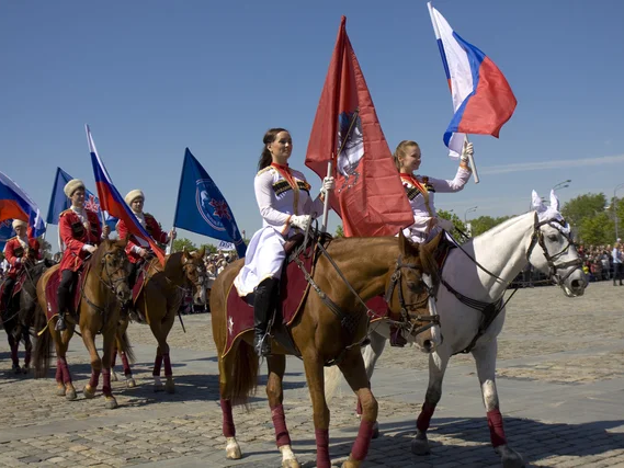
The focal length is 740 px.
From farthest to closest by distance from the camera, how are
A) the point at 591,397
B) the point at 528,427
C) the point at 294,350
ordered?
the point at 591,397, the point at 528,427, the point at 294,350

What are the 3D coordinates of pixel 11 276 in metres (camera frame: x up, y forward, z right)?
(-0.89, 15.51, -6.27)

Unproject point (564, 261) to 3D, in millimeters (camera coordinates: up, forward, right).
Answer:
(-258, 6942, 2373)

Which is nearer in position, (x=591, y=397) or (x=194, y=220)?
(x=591, y=397)

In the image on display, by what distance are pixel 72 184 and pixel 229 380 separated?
18.7ft

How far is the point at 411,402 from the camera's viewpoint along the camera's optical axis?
986 cm

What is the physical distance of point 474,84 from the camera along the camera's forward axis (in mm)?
9519

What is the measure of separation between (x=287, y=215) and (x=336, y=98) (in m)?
1.43

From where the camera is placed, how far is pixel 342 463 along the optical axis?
6771 millimetres

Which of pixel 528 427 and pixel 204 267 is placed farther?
pixel 204 267

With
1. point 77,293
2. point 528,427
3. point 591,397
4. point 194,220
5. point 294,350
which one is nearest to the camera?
point 294,350

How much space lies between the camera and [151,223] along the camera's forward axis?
13.0 m

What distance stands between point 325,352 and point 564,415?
390 centimetres

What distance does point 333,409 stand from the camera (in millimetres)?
9584

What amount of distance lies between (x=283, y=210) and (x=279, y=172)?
0.37 metres

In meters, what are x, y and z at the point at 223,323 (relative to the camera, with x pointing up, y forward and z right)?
(-0.92, 7.56, -0.91)

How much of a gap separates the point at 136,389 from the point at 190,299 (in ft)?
62.8

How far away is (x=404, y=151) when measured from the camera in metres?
8.40

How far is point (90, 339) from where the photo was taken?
11126 millimetres

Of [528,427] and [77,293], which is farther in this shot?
[77,293]

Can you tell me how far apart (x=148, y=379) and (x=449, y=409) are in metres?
6.28

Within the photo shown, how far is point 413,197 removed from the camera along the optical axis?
26.8 ft

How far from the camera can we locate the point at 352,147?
7.37 meters
